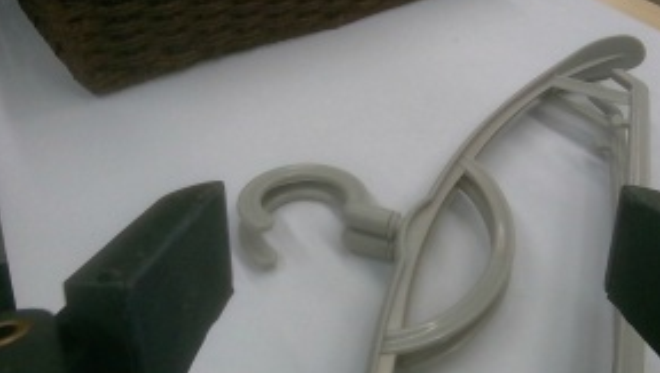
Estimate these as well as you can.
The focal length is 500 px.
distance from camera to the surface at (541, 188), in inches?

10.9 inches

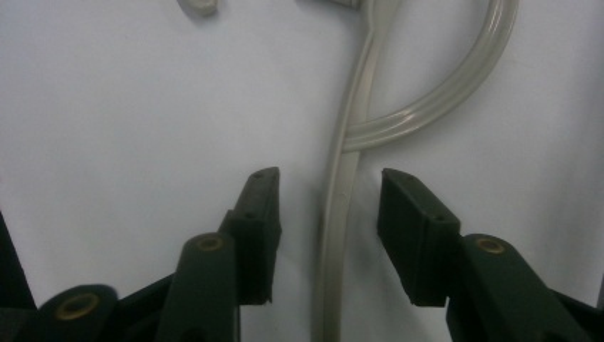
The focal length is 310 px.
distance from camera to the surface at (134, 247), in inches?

4.3 inches

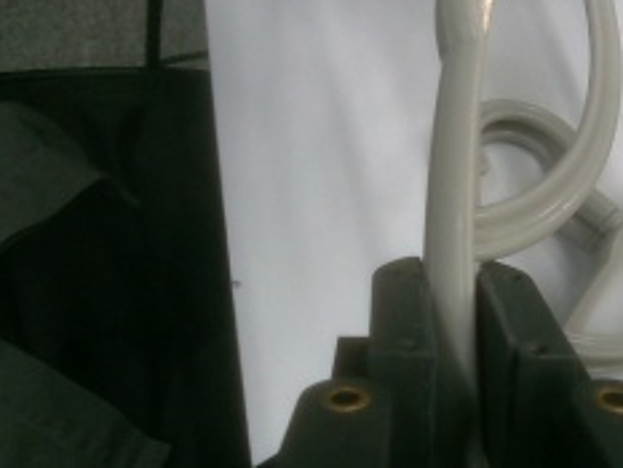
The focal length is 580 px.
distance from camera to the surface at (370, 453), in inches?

2.4 inches

